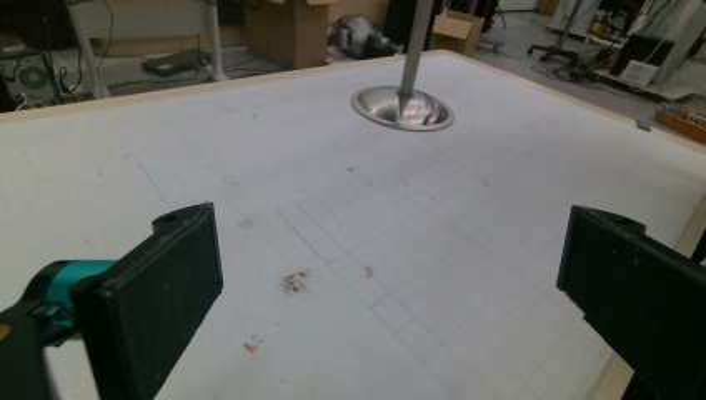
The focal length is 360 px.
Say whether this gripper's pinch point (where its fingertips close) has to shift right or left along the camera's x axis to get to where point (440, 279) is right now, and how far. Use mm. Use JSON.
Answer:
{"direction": "right", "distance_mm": 57}

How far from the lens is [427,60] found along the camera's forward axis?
747 millimetres

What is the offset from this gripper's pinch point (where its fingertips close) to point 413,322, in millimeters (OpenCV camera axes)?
(31, 75, 128)

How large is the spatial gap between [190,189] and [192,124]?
12.9 centimetres

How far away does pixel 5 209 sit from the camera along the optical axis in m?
0.28

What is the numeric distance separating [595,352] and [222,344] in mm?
242

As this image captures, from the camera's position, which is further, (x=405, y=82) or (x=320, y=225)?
(x=405, y=82)

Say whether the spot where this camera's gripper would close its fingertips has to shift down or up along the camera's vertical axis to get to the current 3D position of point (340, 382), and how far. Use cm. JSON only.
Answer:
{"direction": "down", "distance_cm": 9.6}

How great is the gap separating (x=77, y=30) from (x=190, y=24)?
0.51 metres

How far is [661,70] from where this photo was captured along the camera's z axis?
9.314ft

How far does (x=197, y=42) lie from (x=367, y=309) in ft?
8.18

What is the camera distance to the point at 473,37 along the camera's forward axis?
270.4cm

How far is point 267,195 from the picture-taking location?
329mm

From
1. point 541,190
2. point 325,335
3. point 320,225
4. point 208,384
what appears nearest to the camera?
point 208,384

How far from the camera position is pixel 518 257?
1.000 ft

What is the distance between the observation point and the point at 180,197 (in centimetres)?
31.2

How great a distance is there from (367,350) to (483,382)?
0.07 meters

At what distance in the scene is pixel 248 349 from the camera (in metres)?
0.21

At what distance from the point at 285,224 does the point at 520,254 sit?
202mm

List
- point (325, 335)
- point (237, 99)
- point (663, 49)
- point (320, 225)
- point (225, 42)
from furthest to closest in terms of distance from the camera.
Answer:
point (663, 49) → point (225, 42) → point (237, 99) → point (320, 225) → point (325, 335)

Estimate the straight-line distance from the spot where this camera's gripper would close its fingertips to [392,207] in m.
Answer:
0.23

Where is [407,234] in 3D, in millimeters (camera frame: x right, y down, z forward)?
(46, 29, 311)

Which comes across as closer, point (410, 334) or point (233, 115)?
point (410, 334)

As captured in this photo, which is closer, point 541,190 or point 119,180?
point 119,180

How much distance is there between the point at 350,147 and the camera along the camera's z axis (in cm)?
41.8

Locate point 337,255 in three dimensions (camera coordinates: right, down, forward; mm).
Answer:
(-13, 43, 282)

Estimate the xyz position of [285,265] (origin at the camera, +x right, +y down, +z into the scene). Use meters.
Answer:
(-0.050, 0.049, 0.267)
